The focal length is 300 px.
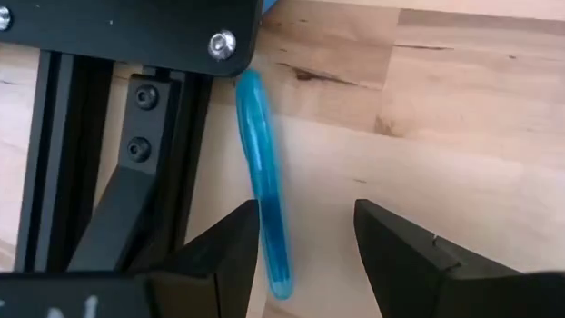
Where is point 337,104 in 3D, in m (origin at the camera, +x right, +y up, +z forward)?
(0.022, 0.021, 0.116)

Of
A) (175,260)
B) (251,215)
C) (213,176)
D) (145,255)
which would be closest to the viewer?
(175,260)

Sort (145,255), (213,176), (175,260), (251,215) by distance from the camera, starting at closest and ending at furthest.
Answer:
1. (175,260)
2. (251,215)
3. (145,255)
4. (213,176)

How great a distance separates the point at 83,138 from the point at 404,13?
14.8 cm

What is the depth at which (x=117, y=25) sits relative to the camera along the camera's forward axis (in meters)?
0.11

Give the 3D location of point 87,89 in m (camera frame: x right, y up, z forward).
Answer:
(-0.090, 0.032, 0.135)

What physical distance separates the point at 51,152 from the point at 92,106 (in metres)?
0.03

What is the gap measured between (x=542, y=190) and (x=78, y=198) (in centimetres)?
19.1

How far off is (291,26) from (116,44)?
0.07 metres

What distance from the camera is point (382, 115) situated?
0.367 ft

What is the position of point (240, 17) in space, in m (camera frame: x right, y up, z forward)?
(-0.014, 0.048, 0.101)

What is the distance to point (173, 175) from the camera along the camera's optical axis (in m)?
0.12

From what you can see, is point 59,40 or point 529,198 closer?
point 529,198

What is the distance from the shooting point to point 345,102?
0.378 feet

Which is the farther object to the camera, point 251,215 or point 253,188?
point 253,188

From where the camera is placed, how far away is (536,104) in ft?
0.32

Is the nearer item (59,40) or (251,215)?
(251,215)

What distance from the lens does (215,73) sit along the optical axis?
0.10 meters

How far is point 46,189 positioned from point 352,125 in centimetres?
13.6

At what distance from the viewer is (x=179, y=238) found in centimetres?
13.1

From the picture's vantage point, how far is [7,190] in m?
0.16

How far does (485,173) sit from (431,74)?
0.04 meters

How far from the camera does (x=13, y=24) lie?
0.13 meters
